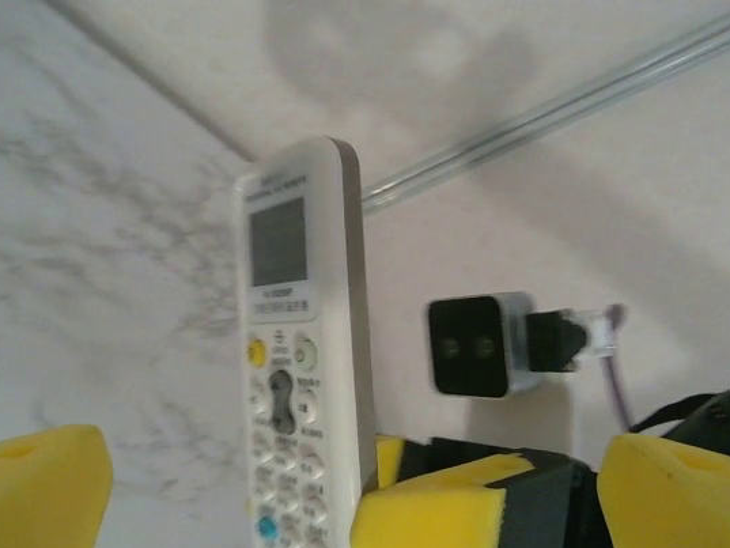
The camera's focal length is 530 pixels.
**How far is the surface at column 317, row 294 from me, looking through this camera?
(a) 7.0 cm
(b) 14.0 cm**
(b)

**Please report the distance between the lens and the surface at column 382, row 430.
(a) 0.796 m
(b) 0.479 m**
(a)

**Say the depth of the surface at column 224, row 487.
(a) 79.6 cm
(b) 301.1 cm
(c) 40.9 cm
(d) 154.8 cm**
(c)

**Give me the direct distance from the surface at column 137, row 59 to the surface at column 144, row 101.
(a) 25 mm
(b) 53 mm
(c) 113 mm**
(b)

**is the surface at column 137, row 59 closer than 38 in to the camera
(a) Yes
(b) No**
(a)

